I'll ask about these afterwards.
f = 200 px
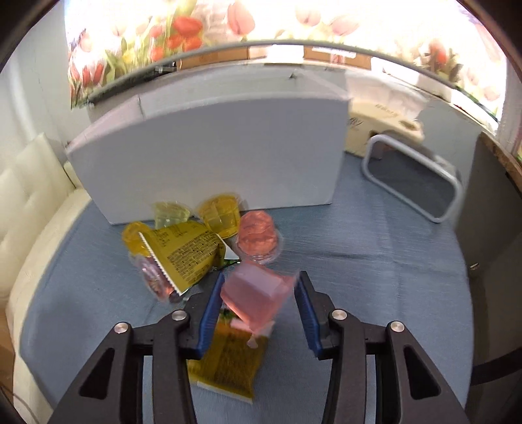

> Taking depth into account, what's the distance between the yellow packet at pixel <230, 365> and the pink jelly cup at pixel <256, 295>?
58 mm
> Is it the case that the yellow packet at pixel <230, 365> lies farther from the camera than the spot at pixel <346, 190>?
No
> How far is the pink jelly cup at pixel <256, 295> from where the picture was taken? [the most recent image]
96 mm
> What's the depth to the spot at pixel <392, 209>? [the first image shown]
203 mm
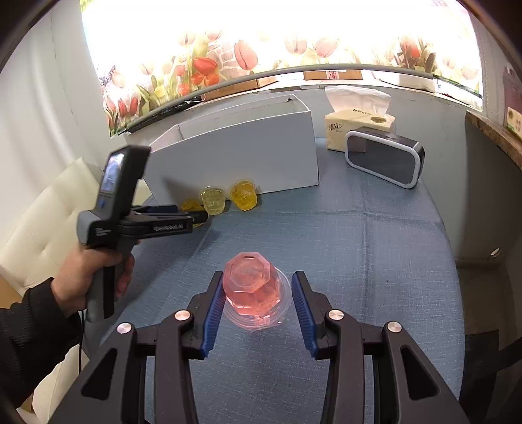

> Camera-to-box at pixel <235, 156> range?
272 mm
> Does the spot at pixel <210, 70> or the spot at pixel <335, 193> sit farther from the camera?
The spot at pixel <210, 70>
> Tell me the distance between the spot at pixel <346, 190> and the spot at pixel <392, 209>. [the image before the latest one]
63 mm
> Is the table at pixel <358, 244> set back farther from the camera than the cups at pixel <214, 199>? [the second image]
No
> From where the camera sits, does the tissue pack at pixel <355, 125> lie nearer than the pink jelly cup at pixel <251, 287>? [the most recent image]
No
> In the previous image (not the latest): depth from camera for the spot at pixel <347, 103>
125 mm
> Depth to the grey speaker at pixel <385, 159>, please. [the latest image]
253 mm
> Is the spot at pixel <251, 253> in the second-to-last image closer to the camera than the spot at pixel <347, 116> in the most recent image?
Yes
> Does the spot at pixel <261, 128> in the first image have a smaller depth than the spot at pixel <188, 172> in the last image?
Yes
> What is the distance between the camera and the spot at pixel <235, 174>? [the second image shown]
293 mm
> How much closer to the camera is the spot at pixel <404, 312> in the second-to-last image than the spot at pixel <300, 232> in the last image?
114 mm
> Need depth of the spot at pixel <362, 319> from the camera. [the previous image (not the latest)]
131 mm
